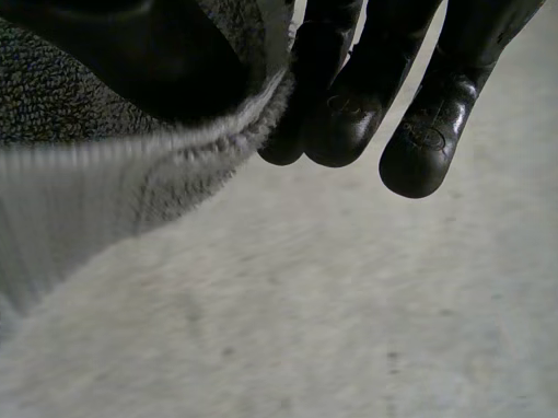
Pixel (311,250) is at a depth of 0.62 meters.
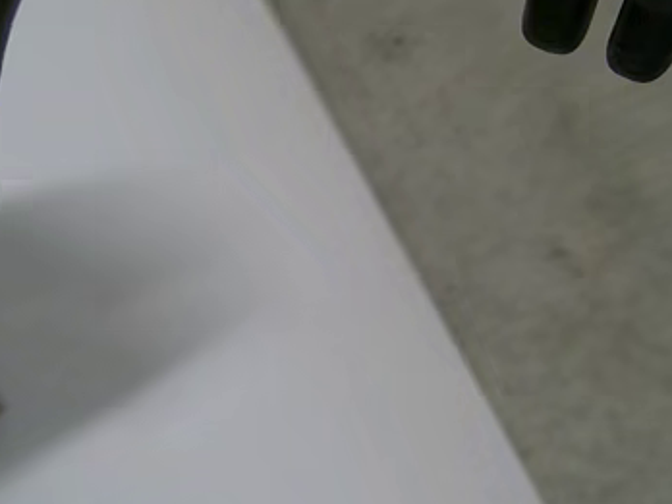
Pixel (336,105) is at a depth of 0.60 meters.
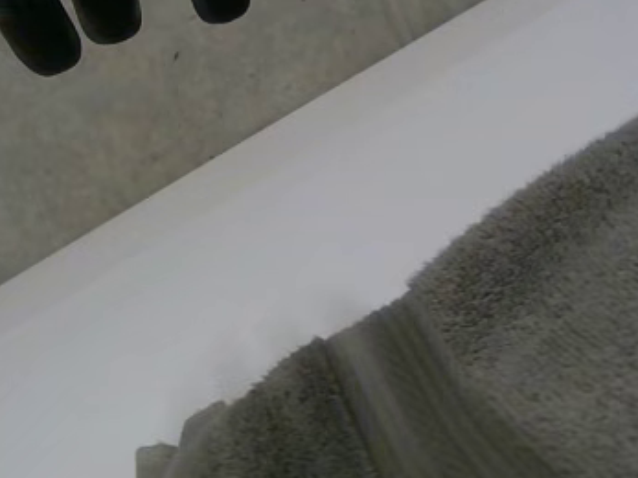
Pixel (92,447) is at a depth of 0.32 meters.
